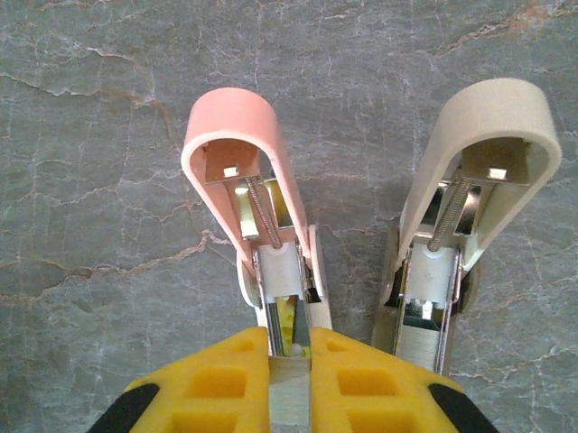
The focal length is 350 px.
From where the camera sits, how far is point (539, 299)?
4.96 inches

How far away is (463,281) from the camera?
0.111 metres

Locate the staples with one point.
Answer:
(289, 406)

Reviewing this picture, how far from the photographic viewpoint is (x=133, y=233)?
0.150 m

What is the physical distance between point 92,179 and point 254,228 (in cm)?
9.1

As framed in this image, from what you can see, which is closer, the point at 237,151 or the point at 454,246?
the point at 237,151

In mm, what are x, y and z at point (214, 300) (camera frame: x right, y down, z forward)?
(-32, 35, 143)

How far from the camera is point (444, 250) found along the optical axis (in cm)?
11.2

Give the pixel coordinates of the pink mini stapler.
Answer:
(271, 180)

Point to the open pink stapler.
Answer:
(237, 149)

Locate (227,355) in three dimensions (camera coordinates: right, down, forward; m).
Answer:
(-0.014, 0.030, 0.074)

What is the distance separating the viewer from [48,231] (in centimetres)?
15.6

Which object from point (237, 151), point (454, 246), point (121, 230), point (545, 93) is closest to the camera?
point (237, 151)

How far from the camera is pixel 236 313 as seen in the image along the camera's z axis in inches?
5.57

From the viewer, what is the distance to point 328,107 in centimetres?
14.2

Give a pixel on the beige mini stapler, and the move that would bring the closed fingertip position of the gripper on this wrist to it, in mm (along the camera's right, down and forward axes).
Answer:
(452, 216), offset (45, -34, 6)

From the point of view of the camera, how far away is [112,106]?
156 mm

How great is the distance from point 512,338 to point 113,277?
6.26 inches

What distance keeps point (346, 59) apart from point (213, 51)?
57 millimetres

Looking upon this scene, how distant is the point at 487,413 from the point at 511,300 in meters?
0.041

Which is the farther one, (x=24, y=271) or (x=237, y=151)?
(x=24, y=271)
